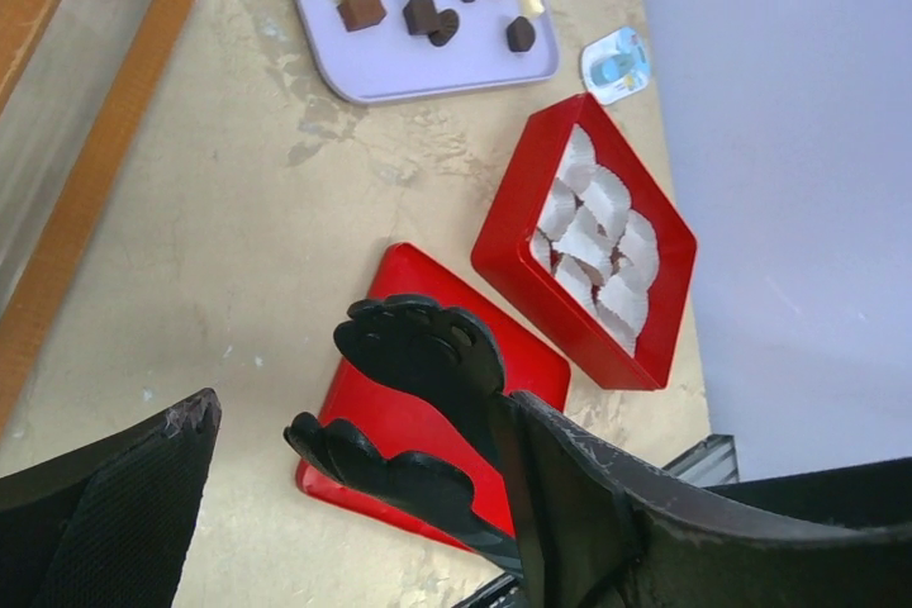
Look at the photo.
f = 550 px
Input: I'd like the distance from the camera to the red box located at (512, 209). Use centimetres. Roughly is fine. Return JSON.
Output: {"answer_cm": 48}
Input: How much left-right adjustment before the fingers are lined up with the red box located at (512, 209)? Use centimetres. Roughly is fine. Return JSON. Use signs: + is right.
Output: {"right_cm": 11}
